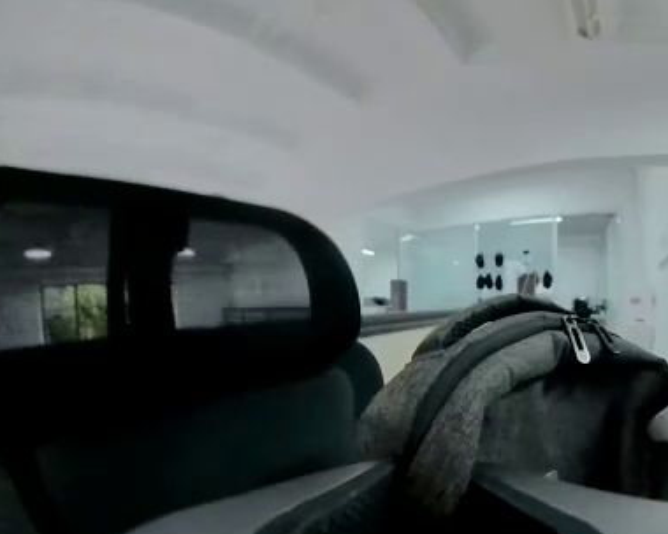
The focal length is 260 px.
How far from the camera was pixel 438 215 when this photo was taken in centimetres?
434.9

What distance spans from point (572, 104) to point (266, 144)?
14.055ft

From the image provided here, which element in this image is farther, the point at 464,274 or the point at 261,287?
the point at 464,274

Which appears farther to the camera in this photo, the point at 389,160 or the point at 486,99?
the point at 389,160

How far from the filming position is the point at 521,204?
10.767ft

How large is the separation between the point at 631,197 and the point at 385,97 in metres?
3.515

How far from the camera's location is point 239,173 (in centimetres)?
530.7

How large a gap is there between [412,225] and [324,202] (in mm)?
1799

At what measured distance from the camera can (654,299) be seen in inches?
56.43

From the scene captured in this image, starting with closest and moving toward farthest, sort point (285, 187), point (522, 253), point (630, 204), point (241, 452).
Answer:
point (241, 452) → point (630, 204) → point (522, 253) → point (285, 187)

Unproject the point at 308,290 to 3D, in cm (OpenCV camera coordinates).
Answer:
(-2.4, 2.2, 26.1)

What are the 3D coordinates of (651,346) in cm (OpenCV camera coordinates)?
(316.6, 63.0, 136.5)

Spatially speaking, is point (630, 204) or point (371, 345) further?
point (630, 204)

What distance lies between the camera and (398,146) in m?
3.038

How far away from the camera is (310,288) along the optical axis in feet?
0.859

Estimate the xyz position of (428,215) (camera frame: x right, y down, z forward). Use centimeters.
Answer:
(156.4, -94.5, 445.0)

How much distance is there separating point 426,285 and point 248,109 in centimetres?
401.9

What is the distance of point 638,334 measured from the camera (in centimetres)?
152.1

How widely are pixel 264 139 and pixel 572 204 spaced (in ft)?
15.574

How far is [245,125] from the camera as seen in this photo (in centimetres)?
410.5

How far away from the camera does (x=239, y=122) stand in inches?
158.67

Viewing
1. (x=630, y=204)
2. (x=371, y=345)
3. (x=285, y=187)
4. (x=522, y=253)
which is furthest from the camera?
(x=285, y=187)

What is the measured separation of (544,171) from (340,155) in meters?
2.691
